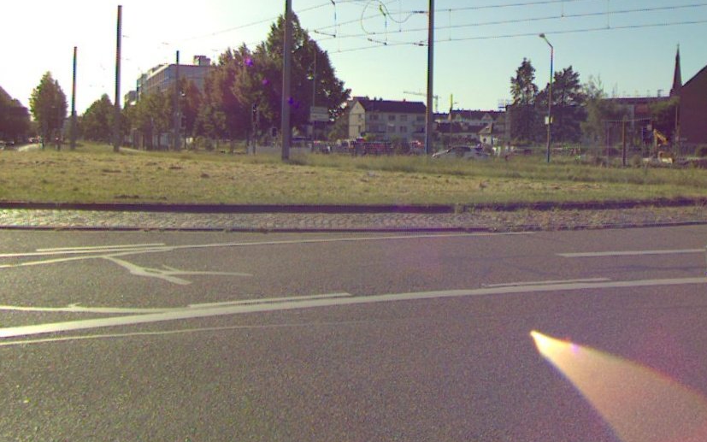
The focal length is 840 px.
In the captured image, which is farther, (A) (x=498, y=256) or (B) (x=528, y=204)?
(B) (x=528, y=204)

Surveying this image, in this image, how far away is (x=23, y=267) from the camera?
8.10 meters

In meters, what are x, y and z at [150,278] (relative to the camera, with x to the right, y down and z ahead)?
(-1.86, 0.49, 7.77)

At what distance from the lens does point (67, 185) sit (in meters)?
14.6

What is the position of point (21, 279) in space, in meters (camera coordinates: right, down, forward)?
(-2.98, 0.50, 7.58)

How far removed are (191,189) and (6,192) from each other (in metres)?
3.01

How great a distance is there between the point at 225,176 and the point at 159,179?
6.19ft

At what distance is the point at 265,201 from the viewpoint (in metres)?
13.8

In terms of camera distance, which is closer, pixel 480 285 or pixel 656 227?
pixel 480 285

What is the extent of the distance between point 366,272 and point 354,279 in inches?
13.9

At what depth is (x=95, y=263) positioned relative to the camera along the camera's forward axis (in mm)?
8447

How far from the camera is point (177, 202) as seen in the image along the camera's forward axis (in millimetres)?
13454

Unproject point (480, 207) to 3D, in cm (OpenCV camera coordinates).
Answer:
(210, -23, 1419)

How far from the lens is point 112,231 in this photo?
10.7m

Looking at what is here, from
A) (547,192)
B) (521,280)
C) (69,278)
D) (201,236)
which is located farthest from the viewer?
(547,192)

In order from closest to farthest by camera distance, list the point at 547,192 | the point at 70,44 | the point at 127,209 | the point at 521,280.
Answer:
1. the point at 521,280
2. the point at 127,209
3. the point at 547,192
4. the point at 70,44

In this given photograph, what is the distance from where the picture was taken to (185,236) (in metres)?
10.4

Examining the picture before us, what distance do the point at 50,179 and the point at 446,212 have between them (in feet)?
24.7

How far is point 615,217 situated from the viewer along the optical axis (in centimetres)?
1392

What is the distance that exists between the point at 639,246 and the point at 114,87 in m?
42.4

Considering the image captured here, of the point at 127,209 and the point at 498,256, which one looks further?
the point at 127,209

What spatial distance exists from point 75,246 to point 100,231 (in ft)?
4.06

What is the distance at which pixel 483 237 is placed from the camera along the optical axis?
37.2ft
